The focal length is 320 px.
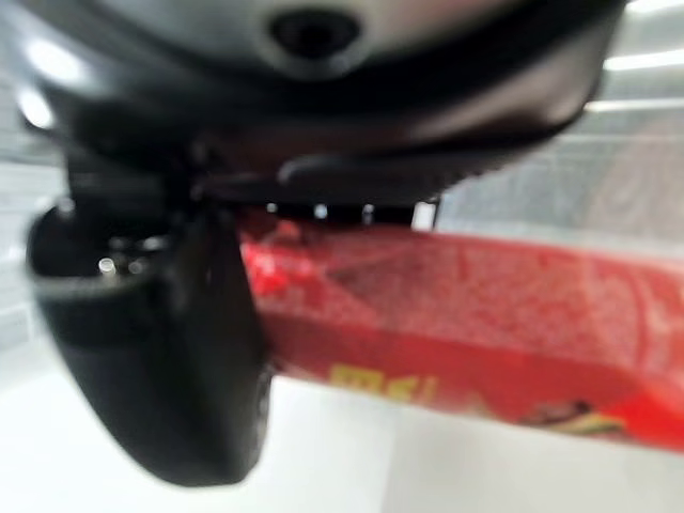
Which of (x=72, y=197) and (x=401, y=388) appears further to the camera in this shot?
(x=401, y=388)

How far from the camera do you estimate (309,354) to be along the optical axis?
9.3 cm

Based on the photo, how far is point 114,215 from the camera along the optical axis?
0.202 feet

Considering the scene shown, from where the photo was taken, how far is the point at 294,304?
87mm

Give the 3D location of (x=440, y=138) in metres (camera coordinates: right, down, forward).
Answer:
(0.019, -0.024, 0.060)

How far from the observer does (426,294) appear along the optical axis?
8.4 centimetres

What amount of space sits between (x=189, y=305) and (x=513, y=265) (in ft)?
0.265

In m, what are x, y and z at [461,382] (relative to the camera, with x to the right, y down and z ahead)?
(0.032, 0.031, 0.087)

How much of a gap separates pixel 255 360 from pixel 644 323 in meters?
0.102

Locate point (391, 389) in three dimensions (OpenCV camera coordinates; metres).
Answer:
(0.015, 0.035, 0.093)

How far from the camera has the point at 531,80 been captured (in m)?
0.055

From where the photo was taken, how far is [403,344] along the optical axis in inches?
3.31

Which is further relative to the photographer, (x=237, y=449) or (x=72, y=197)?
(x=237, y=449)

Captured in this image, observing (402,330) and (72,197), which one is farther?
(402,330)

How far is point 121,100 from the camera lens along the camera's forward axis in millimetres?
51

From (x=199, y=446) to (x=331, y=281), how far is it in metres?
0.052

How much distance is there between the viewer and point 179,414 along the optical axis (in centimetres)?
7.3

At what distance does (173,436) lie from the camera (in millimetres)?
77

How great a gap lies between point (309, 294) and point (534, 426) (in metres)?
0.072

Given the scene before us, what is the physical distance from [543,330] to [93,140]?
0.104 m

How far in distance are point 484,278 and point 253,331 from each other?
6.5 centimetres
